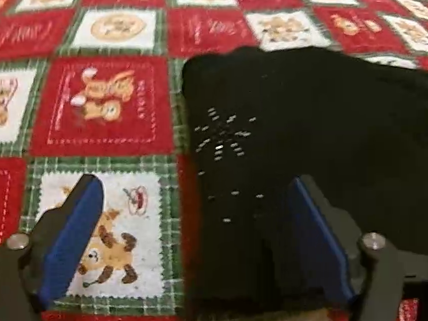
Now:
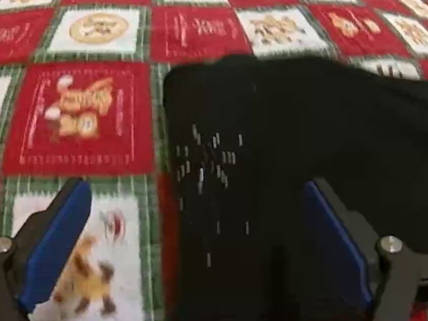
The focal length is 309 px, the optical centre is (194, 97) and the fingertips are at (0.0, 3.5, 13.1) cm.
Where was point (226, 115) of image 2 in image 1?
[240, 100]
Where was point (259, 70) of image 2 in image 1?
[270, 60]
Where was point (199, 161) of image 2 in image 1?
[217, 140]
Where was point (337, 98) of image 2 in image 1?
[339, 84]
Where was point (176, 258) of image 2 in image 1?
[194, 229]
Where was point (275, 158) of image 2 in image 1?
[285, 134]
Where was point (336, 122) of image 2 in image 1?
[339, 105]
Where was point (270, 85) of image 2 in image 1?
[281, 74]
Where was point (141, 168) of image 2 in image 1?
[162, 149]
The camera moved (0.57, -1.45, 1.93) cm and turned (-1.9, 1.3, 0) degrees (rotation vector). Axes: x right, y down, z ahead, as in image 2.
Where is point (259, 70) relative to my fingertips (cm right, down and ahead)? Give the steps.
In image 1: (270, 60)
Lens distortion: small
Corrected for the turn = (270, 60) rotated by (1.9, -1.3, 0) degrees = (263, 50)
Parallax in y = 50 − 70 = -20 px
Pixels from centre = 50 − 97 = -47 px
Depth = (focal length × move down − pixels from centre × move ahead) / parallax = (309 × (-1.45) − (-47) × 1.93) / (-20) = (-448.05 − (-90.71)) / (-20) = -357.34 / (-20) = 17.9 cm
Right of the camera = (x − centre x) × depth / focal length = (259 − 194) × 17.9 / 309 = 3.8 cm
Down from the camera = (y − centre y) × depth / focal length = (70 − 97) × 17.9 / 309 = -1.6 cm
From the fingertips = (right, down, depth) − fingertips = (3.8, -1.6, 17.9) − (0.0, 3.5, 13.1) = (3.8, -5.1, 4.8) cm
Is that point where the fingertips would close? no
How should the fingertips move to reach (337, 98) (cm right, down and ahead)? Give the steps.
In image 1: (339, 84)
Lens distortion: large, but it mostly cancels out here
Corrected for the turn = (339, 84) rotated by (1.9, -1.3, 0) degrees = (331, 74)
Parallax in y = 74 − 98 = -24 px
Pixels from centre = 74 − 97 = -23 px
Depth = (focal length × move down − pixels from centre × move ahead) / parallax = (309 × (-1.45) − (-23) × 1.93) / (-24) = (-448.05 − (-44.39)) / (-24) = -403.66 / (-24) = 16.8 cm
Right of the camera ≈ 8.4 cm
Down from the camera ≈ 0.0 cm
From the fingertips = (right, down, depth) − fingertips = (8.4, 0.0, 16.8) − (0.0, 3.5, 13.1) = (8.4, -3.5, 3.7) cm
Is that point where the fingertips would close? no
